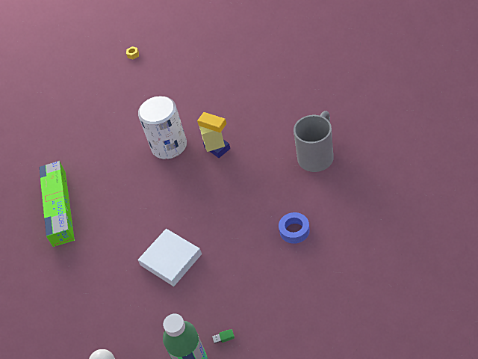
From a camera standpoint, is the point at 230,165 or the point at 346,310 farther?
the point at 230,165

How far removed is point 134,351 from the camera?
3.897 ft

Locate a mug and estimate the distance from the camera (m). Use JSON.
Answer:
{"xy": [314, 151], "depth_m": 1.317}

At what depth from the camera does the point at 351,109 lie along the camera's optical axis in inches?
56.98

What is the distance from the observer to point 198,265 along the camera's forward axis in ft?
4.176

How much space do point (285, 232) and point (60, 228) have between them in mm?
414

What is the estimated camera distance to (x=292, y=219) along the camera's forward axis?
1.288 m

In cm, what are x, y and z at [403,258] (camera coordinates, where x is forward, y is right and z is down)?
(122.0, 27.8, 13.3)

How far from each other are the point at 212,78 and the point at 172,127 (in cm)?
23.2

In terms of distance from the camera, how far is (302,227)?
1.266 meters

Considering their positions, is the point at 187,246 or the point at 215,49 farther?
the point at 215,49

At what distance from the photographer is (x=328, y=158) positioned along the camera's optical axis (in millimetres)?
1346

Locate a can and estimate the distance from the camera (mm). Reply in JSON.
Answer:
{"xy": [162, 127], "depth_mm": 1363}

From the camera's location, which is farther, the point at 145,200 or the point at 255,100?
the point at 255,100

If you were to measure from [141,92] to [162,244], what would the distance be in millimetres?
422

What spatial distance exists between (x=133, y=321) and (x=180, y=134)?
38.1 cm

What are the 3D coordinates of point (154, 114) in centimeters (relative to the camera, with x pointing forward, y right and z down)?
(136.5, -16.0, -12.2)

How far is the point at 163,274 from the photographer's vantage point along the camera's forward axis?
1.248m

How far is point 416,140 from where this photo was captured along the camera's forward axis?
1373mm
